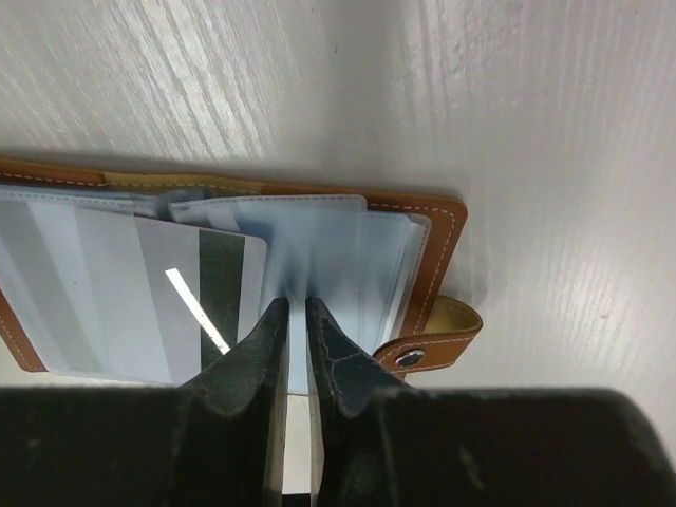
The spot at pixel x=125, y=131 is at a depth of 120 millimeters.
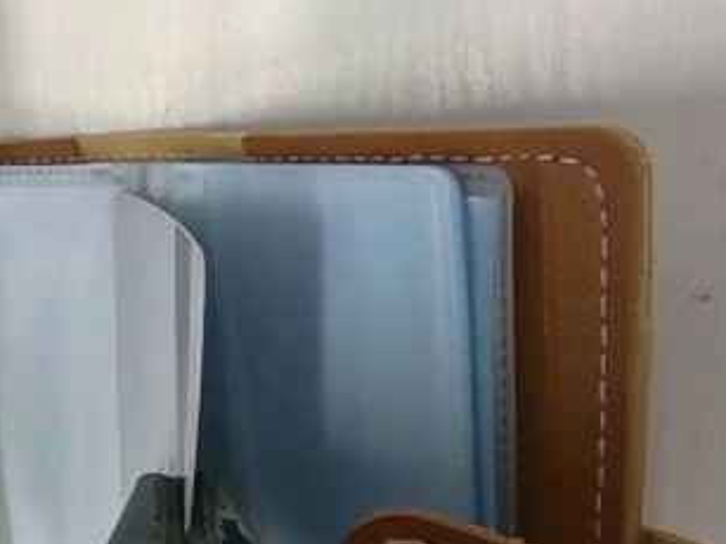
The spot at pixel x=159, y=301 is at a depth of 162 millimeters.
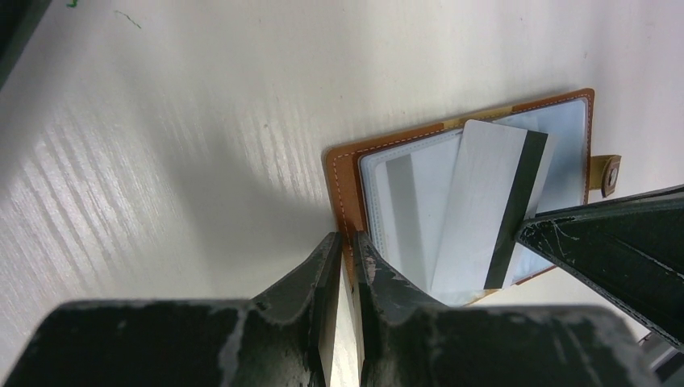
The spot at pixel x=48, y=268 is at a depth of 107 millimeters.
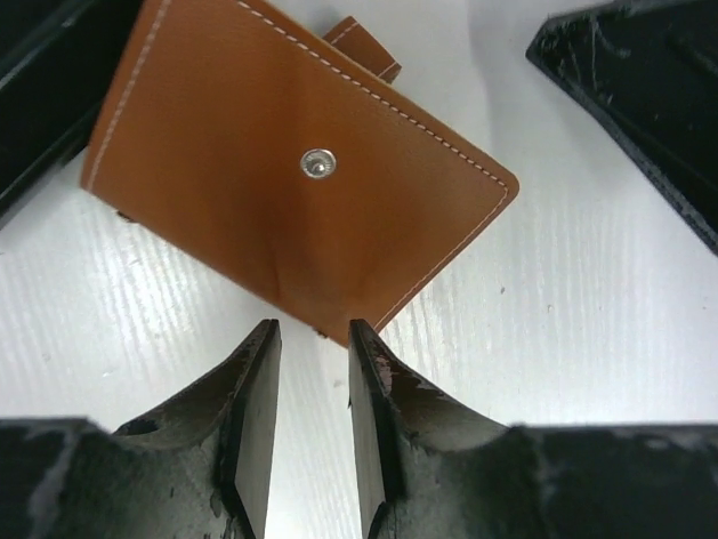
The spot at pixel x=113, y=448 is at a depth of 37 millimeters.
